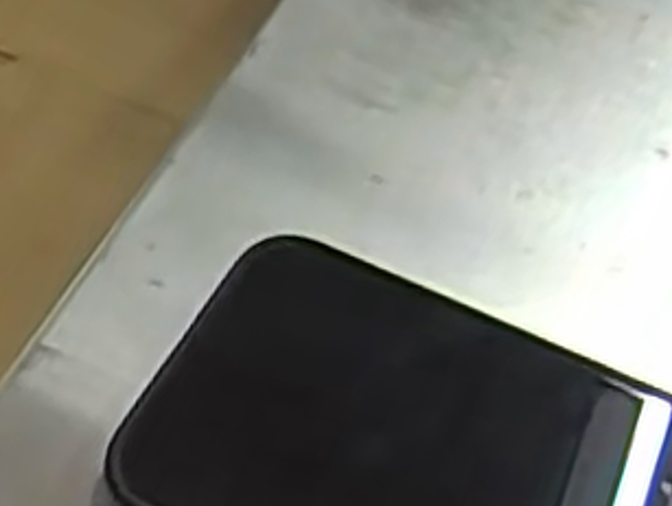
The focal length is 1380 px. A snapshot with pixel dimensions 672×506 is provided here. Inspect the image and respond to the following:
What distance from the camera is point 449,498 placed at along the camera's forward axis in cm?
27.0

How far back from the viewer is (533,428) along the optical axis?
0.917ft

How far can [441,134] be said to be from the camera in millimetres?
345

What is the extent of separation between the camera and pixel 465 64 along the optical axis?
35.6 centimetres

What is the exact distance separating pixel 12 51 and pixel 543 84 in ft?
3.30

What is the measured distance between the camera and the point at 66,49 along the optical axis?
125.8 cm

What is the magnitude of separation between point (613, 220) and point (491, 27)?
6.7 centimetres

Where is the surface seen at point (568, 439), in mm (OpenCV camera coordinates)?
(46, 37, 276)

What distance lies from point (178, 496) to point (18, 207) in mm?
964

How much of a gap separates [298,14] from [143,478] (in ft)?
0.47

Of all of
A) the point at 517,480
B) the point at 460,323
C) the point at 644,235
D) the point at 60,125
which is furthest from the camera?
the point at 60,125

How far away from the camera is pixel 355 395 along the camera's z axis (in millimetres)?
288

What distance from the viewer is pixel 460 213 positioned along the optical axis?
33.9 cm

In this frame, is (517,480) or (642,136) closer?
(517,480)

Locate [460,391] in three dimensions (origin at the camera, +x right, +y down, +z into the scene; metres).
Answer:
(0.026, 0.029, 0.287)

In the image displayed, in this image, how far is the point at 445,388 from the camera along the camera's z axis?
288 millimetres

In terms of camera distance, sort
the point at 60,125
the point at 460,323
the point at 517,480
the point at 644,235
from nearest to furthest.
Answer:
the point at 517,480 < the point at 460,323 < the point at 644,235 < the point at 60,125

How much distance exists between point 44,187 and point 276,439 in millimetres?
960

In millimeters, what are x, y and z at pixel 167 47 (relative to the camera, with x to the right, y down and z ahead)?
(-147, -180, 1196)

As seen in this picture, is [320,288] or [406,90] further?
[406,90]

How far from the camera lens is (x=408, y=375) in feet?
0.95
